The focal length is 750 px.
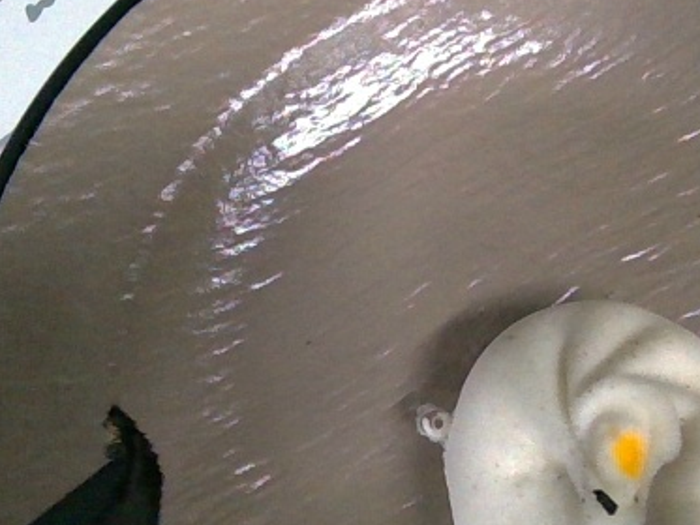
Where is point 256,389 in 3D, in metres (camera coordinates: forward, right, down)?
(0.151, -0.019, 0.026)

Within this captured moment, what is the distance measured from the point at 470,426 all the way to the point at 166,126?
85 millimetres

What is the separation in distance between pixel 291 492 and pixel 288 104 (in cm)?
8.1

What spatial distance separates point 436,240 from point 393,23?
1.90 inches

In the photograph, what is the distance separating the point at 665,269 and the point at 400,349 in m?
0.056

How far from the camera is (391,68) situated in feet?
0.546

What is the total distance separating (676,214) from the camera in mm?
153

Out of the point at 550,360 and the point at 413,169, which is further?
the point at 413,169

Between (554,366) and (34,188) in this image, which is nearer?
(554,366)

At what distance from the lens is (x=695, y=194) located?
0.504 ft

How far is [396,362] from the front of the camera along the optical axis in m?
0.152

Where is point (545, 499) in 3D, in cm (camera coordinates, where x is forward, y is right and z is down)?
(11.1, 3.0, 3.6)

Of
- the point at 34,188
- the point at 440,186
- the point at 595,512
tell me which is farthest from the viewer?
the point at 440,186

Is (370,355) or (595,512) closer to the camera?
(595,512)

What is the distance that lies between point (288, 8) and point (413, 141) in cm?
3.8

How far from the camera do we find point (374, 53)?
16.6 centimetres

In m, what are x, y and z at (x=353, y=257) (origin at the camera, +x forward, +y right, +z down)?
(0.160, 0.001, -0.001)

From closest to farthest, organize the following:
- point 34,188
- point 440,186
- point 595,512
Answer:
point 595,512
point 34,188
point 440,186

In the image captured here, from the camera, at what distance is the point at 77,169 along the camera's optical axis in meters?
0.146

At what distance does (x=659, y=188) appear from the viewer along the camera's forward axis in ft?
0.509

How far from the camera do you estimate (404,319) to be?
0.155 metres

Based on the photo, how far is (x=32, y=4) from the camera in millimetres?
219
